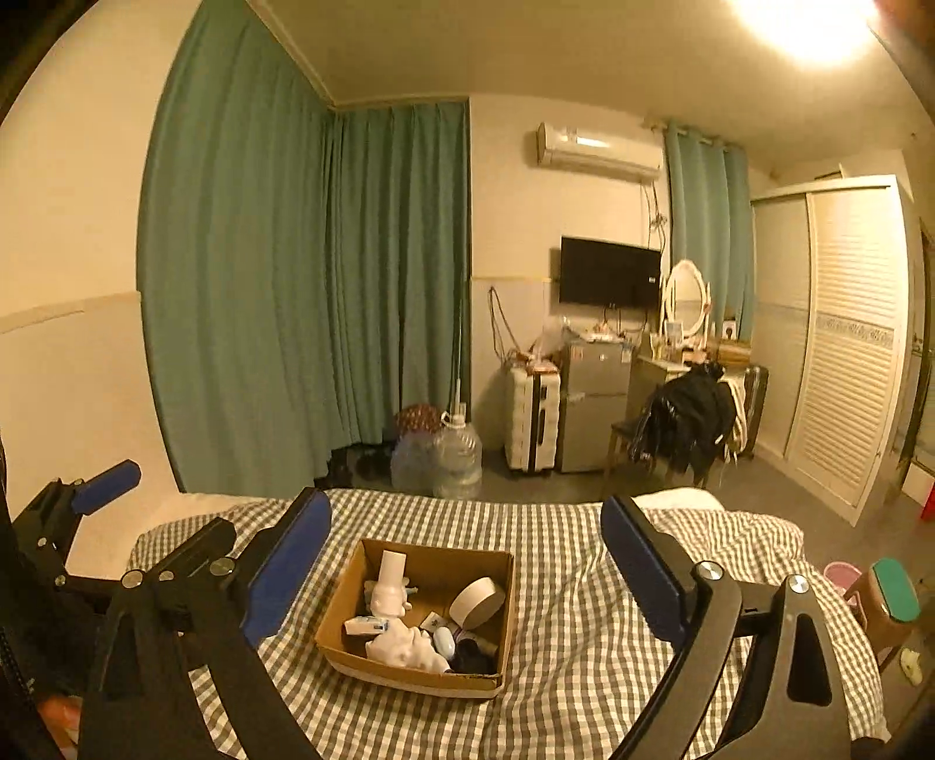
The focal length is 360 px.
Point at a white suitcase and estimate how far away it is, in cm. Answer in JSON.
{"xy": [530, 394], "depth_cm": 189.7}
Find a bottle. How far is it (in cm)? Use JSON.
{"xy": [456, 442], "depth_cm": 175.0}
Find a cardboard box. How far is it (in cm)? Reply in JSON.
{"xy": [439, 571], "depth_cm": 46.3}
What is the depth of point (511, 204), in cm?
204.5
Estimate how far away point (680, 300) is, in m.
2.08
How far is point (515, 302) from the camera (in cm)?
218.8
